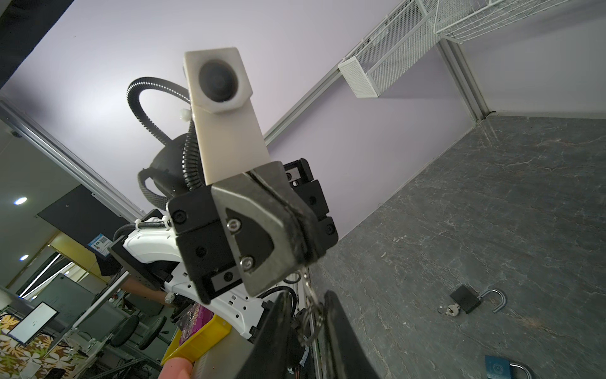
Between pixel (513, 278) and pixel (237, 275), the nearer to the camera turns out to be pixel (237, 275).
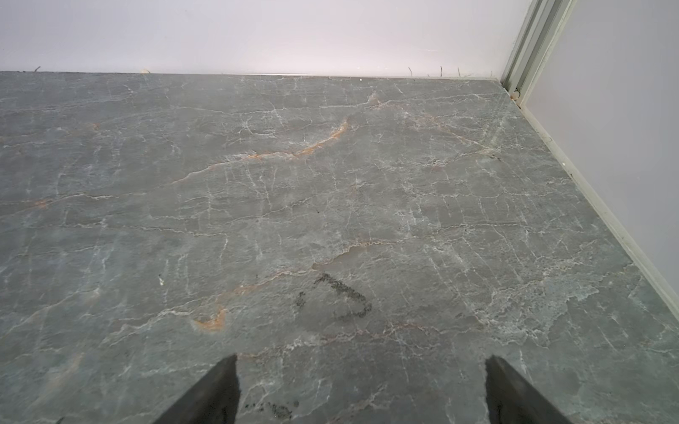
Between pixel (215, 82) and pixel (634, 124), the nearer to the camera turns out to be pixel (634, 124).
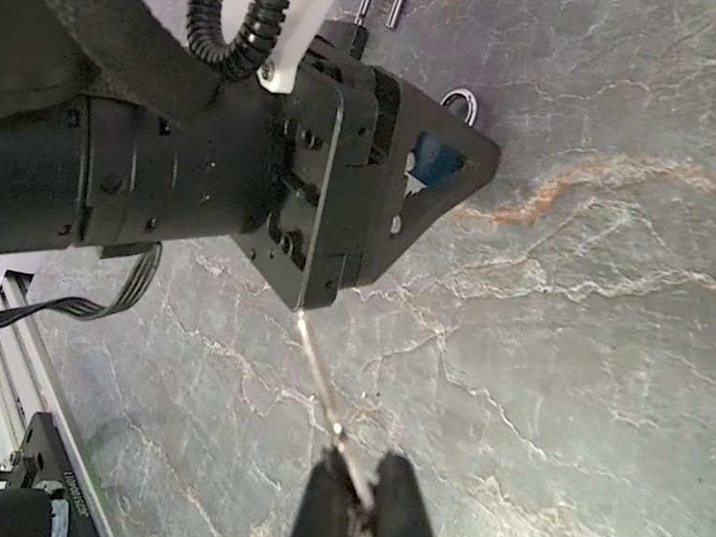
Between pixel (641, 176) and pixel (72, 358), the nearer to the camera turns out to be pixel (641, 176).
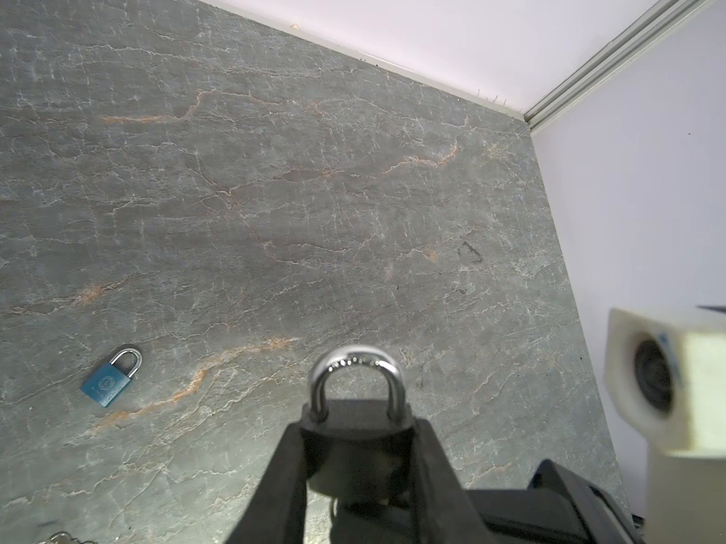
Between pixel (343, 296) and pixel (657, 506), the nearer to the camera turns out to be pixel (657, 506).
